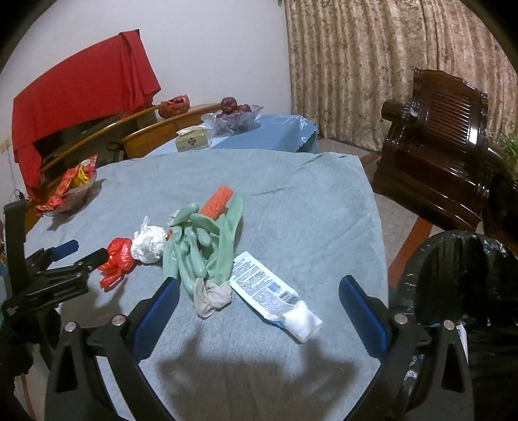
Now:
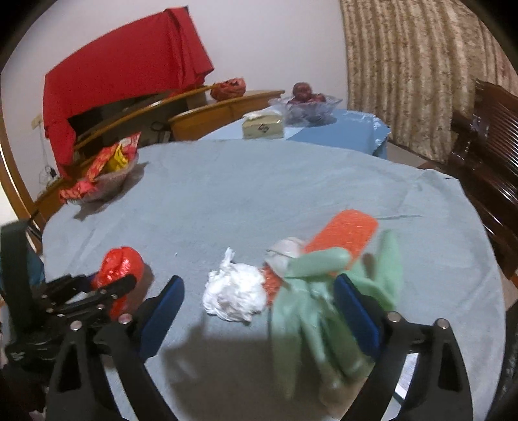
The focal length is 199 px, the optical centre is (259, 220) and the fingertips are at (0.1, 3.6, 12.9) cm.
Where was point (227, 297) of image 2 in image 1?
[145, 245]
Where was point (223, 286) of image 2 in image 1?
[143, 239]
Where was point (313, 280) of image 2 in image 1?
[185, 226]
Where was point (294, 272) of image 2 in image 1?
[175, 223]
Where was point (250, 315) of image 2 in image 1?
[158, 255]
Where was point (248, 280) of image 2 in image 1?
[158, 236]
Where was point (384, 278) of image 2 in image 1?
[228, 220]
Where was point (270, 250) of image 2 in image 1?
[170, 217]
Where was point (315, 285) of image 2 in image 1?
[186, 228]
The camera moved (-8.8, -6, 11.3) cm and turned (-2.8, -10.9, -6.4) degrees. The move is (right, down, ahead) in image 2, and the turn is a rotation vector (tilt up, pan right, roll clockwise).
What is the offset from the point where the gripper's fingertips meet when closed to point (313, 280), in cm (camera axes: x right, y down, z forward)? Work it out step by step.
In image 1: (185, 226)
Lens distortion: too large to triangulate
Depth by eye: about 14.4 cm
Right of the camera: about 4.1 cm
Down from the camera: about 4.6 cm
From the fingertips = (right, down, depth) - fingertips = (4.1, 4.6, 14.4) - (0.1, 3.6, 12.9) = (4.0, 1.0, 1.5) cm
Between the fingers? maybe
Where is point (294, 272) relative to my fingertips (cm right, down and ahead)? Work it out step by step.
In image 1: (175, 223)
Lens distortion: too large to triangulate
Depth by eye: about 15.1 cm
Right of the camera: about 2.7 cm
Down from the camera: about 4.1 cm
From the fingertips = (right, down, depth) - fingertips = (2.7, 4.1, 15.1) - (0.1, 3.6, 12.9) = (2.6, 0.5, 2.2) cm
Between the fingers? no
